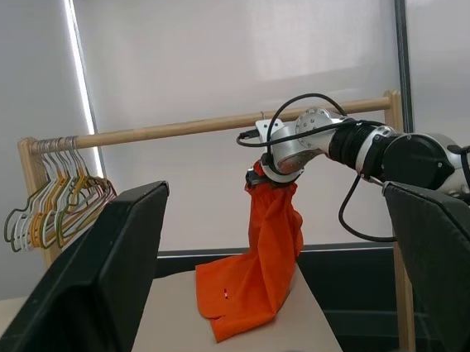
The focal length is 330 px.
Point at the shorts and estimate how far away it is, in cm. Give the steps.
Location: (257, 257)
Opposite edges: (213, 329), (291, 200)
Size in the image = √((291 - 213)² + (329 - 200)²) = 151 px
Actual size ≈ 24.3 cm
Distance = focal length · actual size / size in the image = 330 · 24.3 / 151 = 53.1 cm
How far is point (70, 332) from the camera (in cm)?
6.2
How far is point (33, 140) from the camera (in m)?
0.714
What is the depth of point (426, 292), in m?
0.082
